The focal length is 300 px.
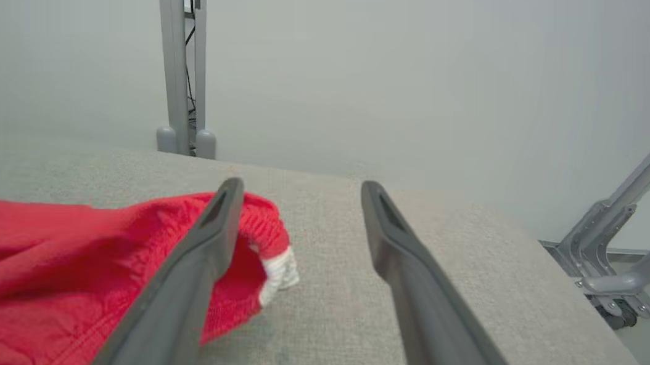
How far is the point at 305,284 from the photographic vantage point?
21.5cm

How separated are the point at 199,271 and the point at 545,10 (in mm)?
671

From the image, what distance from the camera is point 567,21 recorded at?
0.520 metres

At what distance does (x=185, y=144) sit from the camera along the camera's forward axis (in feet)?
1.950

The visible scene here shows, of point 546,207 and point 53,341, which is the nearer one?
point 53,341

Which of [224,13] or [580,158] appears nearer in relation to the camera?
[224,13]

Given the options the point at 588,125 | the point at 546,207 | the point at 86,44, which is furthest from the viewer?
the point at 546,207

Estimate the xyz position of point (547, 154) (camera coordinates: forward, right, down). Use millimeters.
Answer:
(665, 476, -60)

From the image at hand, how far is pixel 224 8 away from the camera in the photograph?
1.552 feet

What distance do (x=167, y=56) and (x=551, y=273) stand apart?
0.612 meters

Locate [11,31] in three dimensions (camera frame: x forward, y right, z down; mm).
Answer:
(442, -527, -255)

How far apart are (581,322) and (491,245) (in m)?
0.088

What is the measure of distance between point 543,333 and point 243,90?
0.531 metres

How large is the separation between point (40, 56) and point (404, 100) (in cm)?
65.6

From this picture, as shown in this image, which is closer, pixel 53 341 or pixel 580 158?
pixel 53 341

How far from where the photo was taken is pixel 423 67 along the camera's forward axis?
0.548 meters

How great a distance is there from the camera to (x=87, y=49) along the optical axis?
47.5 centimetres

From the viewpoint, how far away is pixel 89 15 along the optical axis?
44.8 cm

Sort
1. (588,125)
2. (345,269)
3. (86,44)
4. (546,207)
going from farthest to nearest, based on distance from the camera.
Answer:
(546,207)
(588,125)
(86,44)
(345,269)

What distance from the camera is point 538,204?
741 mm

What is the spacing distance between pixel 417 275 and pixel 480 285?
219 mm

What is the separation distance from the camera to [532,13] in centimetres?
51.0

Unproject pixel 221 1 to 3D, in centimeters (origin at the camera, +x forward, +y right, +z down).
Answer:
(46.8, -16.8, -29.5)
